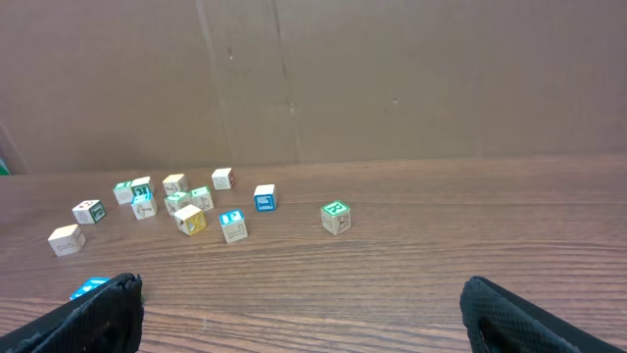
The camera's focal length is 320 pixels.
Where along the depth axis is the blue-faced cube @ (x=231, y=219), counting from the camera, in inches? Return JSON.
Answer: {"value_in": 17.1}
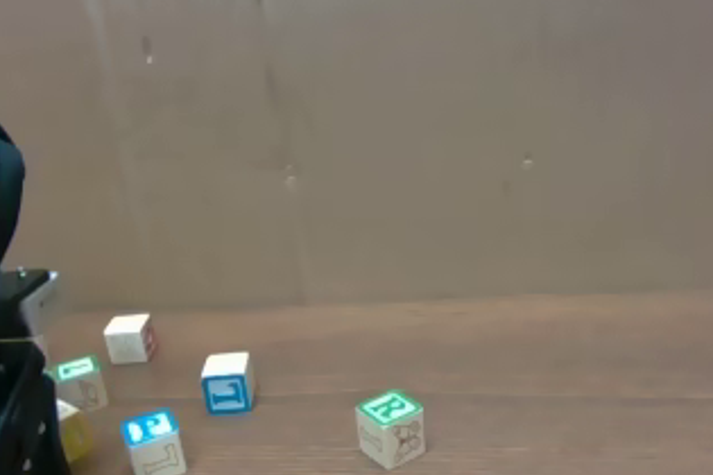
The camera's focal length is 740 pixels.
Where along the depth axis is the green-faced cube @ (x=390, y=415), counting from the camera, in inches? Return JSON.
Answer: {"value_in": 16.4}
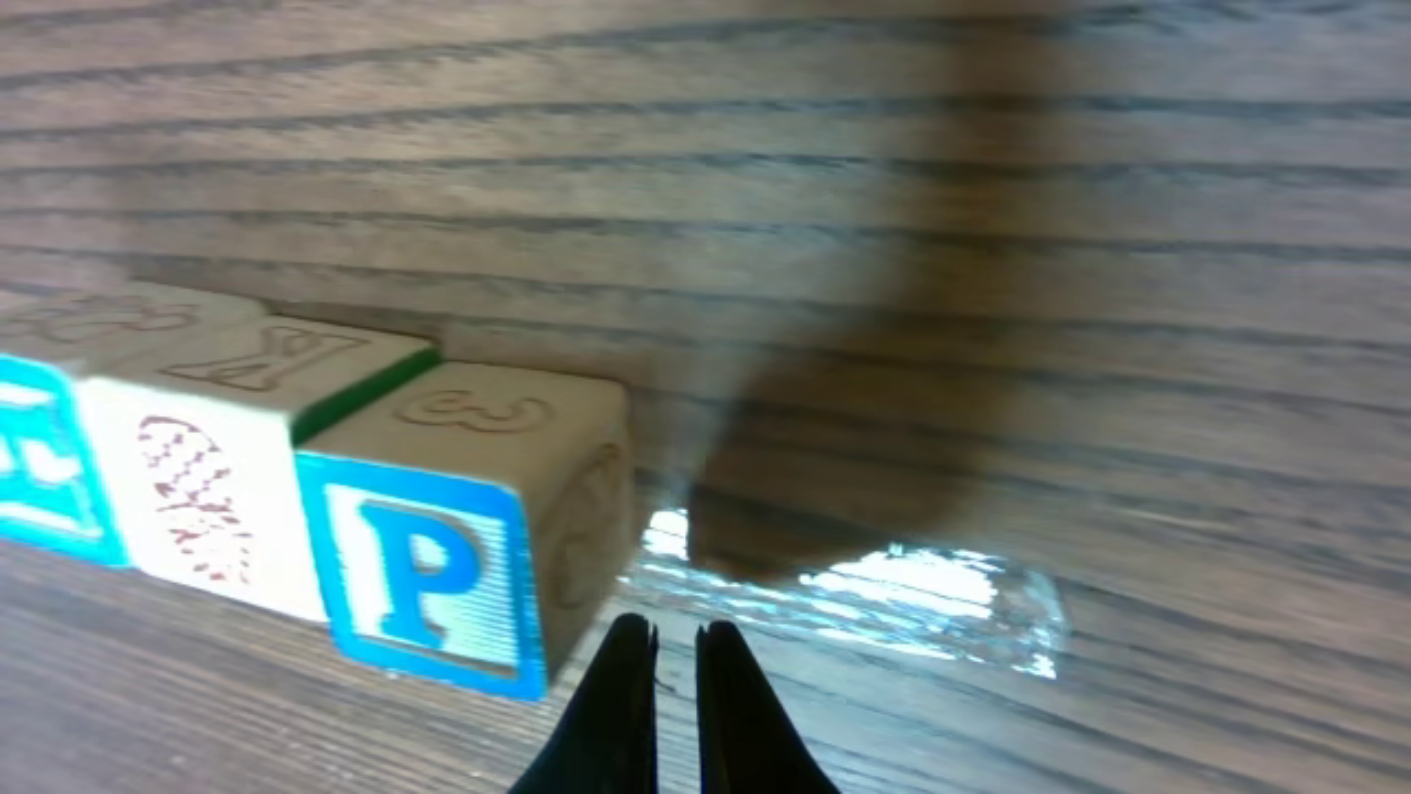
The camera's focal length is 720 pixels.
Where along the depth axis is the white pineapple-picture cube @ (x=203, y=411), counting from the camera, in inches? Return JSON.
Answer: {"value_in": 3.2}
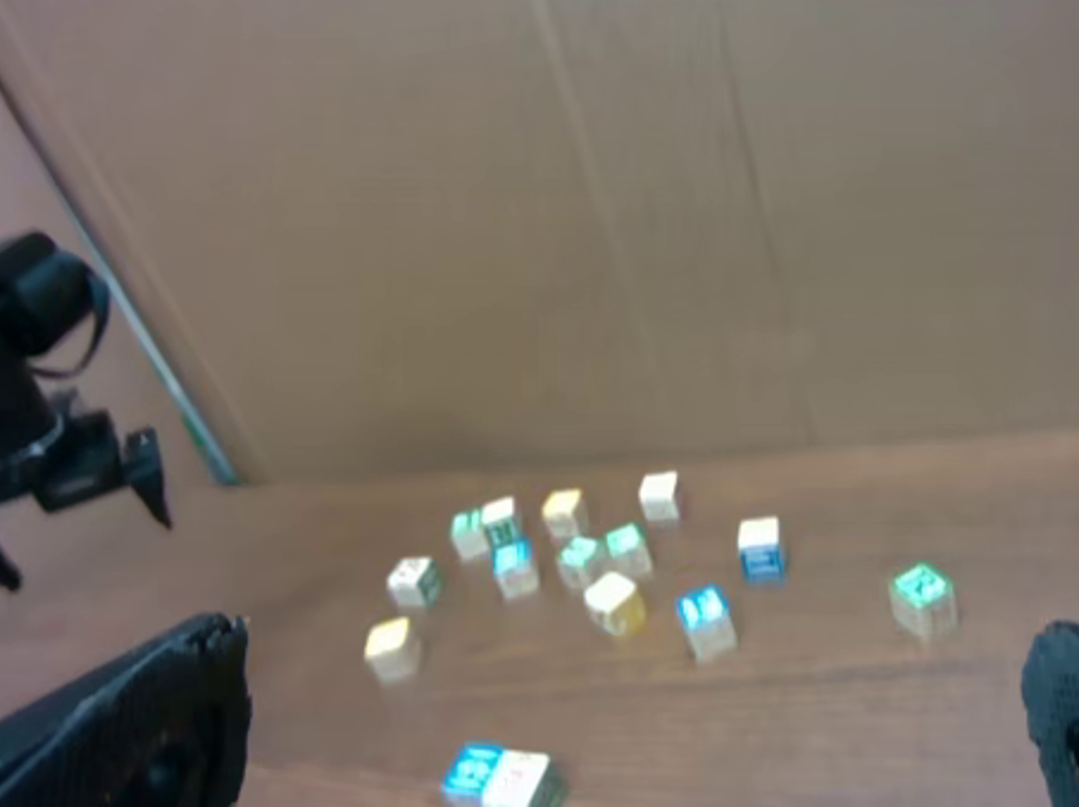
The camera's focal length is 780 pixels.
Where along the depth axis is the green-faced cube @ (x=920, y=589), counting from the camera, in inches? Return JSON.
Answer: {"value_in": 19.0}
